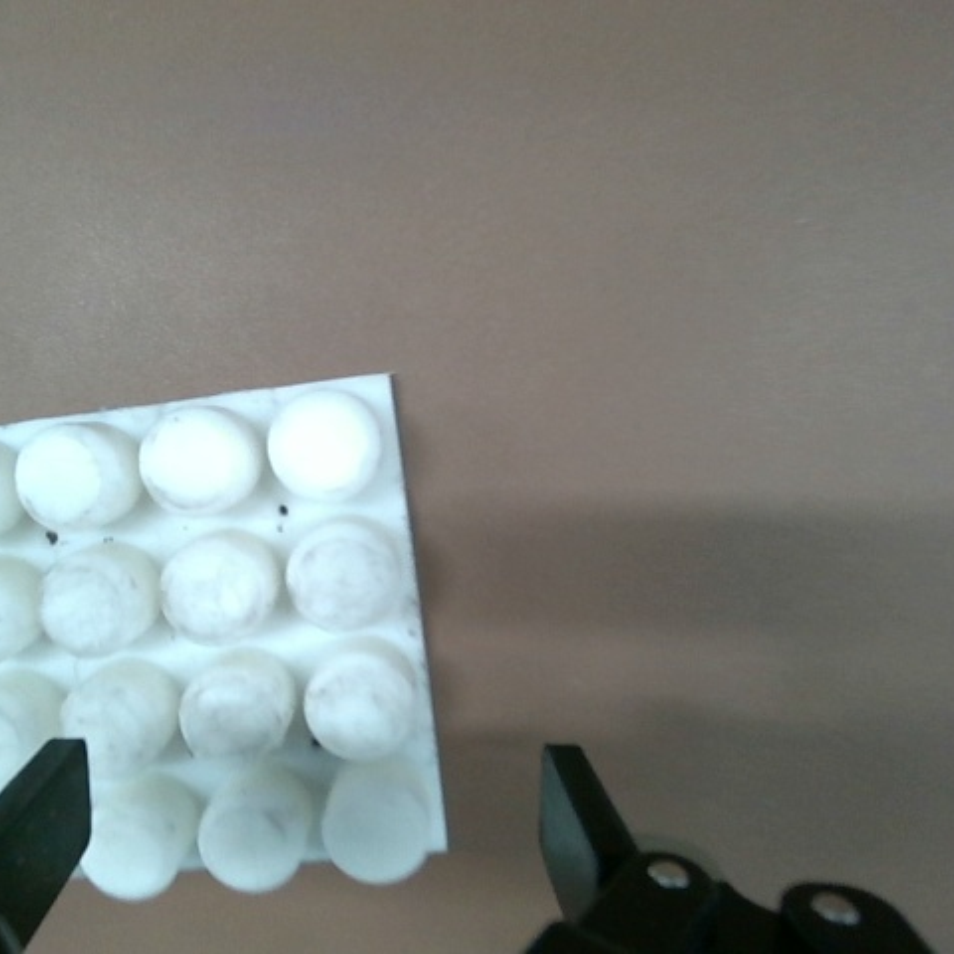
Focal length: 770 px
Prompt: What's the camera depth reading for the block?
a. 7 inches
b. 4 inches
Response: a

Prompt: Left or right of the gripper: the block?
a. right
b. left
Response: b

